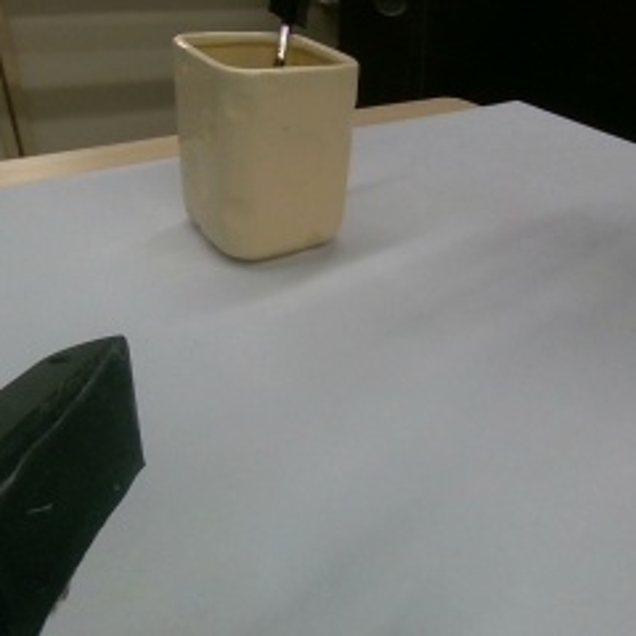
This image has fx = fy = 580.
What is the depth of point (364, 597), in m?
0.182
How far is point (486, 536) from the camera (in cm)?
20.5
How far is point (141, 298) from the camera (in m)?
0.299
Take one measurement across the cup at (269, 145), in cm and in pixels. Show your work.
Physical size ≈ 9.4 cm
Endpoints: (181, 145), (348, 145)
Apparent size = 348 - 181 = 167 px
